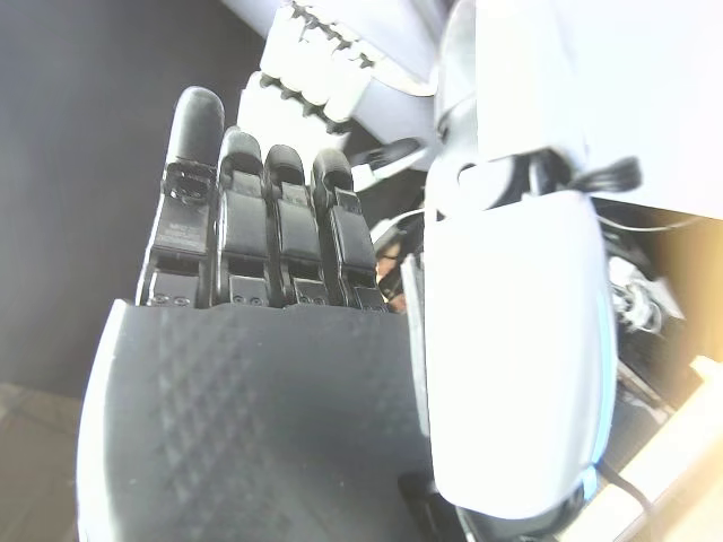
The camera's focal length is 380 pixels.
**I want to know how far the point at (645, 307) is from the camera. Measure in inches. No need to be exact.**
About 39 in.

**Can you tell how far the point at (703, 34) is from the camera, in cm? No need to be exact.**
Its depth is about 16 cm.

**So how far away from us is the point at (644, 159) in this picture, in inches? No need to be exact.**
Approximately 10 in.

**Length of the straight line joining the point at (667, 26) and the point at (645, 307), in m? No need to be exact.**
approx 1.03 m

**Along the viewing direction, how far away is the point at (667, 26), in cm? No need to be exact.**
It's about 17 cm away.

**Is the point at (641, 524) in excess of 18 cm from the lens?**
Yes.

